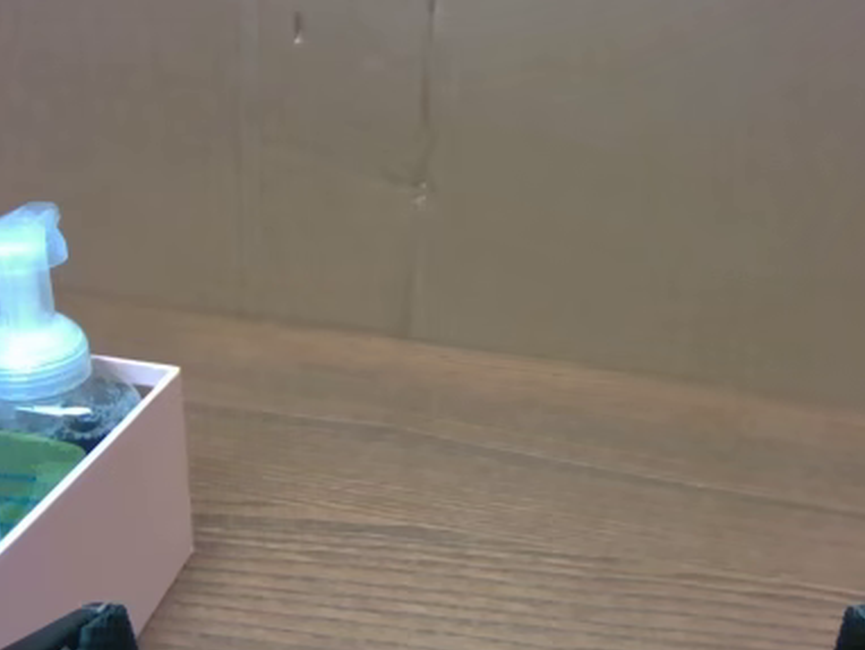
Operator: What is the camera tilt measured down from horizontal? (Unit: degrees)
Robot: Approximately 22 degrees.
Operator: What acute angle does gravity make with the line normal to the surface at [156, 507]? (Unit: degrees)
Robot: Approximately 90 degrees.
